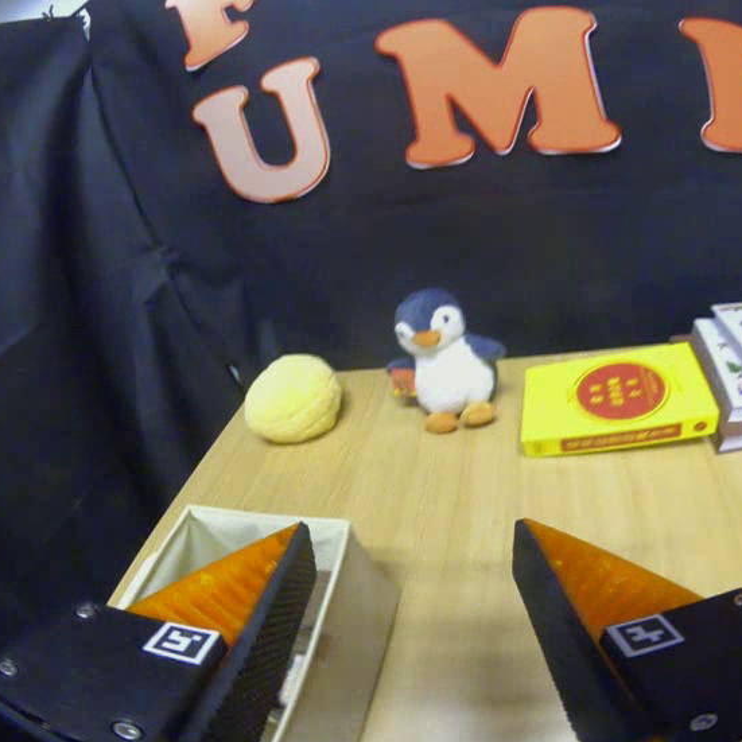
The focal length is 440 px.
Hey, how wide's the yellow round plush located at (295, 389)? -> Around 0.148 m.
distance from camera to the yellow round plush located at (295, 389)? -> Around 0.649 m.
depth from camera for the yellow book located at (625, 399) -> Around 0.529 m.
